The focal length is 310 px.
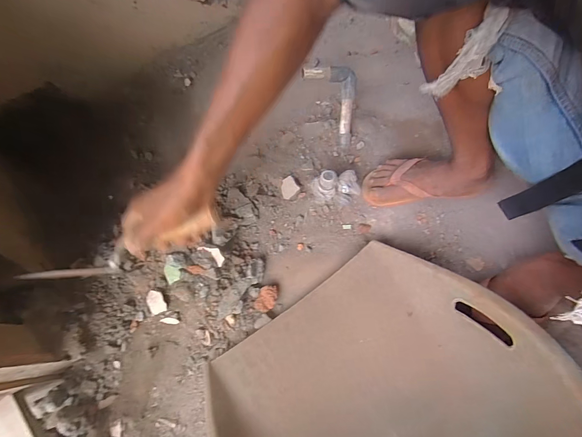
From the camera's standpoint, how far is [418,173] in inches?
22.29

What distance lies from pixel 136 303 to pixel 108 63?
49.5 centimetres

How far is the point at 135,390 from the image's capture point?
49.4 centimetres

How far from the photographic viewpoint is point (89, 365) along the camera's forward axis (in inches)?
19.64

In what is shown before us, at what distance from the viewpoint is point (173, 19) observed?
66.8 cm

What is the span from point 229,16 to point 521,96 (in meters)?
0.669

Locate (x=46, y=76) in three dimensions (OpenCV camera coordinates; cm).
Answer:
(-46.8, -27.2, 59.2)

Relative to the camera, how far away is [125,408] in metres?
0.481

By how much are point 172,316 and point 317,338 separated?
0.803 ft

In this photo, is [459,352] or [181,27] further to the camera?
[181,27]

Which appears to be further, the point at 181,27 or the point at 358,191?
the point at 181,27

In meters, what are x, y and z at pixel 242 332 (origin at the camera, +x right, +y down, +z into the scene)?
(-0.082, 0.192, 0.522)

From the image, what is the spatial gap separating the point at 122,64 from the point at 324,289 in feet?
2.059

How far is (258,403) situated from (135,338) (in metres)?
0.234

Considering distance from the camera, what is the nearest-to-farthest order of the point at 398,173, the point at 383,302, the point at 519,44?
the point at 519,44, the point at 383,302, the point at 398,173

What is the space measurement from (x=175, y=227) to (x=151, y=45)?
0.509 metres

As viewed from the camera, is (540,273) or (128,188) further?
(128,188)

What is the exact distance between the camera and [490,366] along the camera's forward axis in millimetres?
434

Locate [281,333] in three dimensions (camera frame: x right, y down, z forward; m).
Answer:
(-0.016, 0.189, 0.511)

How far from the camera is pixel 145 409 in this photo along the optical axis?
48.2cm

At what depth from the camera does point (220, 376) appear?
0.471 meters

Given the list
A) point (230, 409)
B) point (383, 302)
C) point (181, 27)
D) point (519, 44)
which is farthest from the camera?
point (181, 27)

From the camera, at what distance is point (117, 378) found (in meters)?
0.498
